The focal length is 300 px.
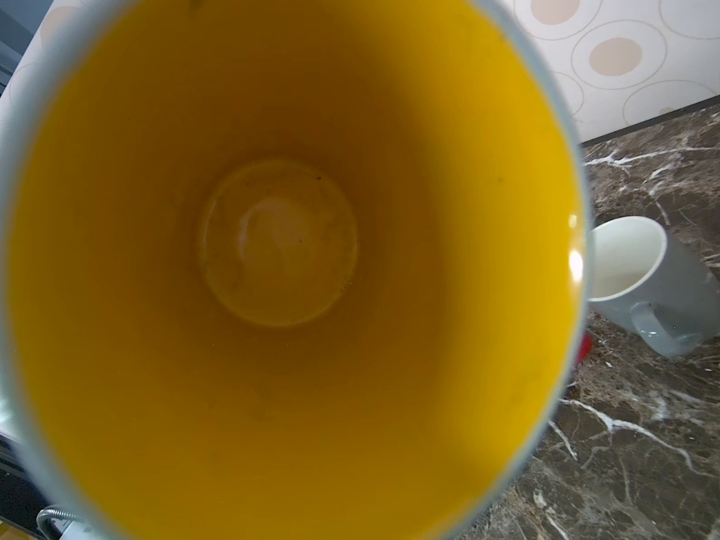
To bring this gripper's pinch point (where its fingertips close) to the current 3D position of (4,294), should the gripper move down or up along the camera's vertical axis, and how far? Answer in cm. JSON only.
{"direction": "up", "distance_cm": 4.6}

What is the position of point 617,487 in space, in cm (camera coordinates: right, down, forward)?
(22.5, 18.0, 28.9)

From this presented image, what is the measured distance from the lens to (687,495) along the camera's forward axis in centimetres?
25.4

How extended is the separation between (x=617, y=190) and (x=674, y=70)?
14.8 cm

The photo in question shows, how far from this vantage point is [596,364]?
35.6 centimetres

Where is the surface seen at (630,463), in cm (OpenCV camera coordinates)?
(23.7, 16.0, 29.0)

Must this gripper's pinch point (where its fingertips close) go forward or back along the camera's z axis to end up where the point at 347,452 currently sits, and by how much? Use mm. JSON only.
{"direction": "back", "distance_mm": 31}

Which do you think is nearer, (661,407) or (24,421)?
(24,421)

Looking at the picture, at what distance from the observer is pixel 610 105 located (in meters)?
0.512

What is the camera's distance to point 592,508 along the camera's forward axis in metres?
0.295

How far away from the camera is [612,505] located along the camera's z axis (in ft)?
0.937

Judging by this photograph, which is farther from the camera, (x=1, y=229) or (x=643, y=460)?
(x=643, y=460)

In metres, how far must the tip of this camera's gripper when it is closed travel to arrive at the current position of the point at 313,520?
0.045

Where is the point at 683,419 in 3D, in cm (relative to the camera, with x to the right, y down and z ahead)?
(26.7, 11.6, 27.7)

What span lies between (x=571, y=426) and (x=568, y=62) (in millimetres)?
484

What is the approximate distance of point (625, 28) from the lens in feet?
1.355

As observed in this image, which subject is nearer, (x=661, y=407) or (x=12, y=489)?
(x=661, y=407)

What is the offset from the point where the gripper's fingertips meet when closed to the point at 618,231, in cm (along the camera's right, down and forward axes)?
(24.7, -8.3, 20.8)

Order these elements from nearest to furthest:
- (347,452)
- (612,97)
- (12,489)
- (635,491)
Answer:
(347,452) < (635,491) < (612,97) < (12,489)

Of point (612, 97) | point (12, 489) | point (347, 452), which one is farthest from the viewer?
point (12, 489)

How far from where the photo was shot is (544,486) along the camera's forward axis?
33.7 cm

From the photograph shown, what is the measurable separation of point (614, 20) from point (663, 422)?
0.442 meters

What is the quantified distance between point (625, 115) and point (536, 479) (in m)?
0.522

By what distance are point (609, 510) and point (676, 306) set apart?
0.175 m

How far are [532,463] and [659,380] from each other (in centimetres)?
14.6

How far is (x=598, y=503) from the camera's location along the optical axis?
0.294 m

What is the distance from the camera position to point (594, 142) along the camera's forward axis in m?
0.564
